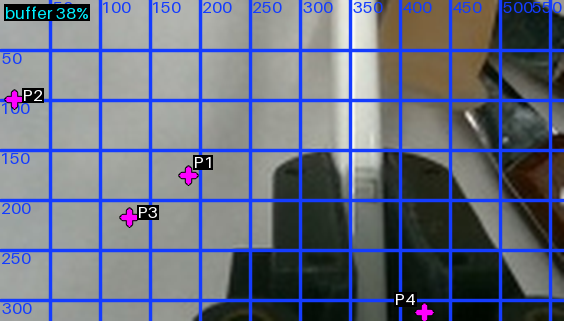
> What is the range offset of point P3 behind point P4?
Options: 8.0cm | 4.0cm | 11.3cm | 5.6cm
5.6cm
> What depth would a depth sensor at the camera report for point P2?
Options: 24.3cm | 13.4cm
13.4cm
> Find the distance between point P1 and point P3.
1.3cm
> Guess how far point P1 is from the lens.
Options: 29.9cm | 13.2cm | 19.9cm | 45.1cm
13.2cm
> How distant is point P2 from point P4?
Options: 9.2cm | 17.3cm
9.2cm
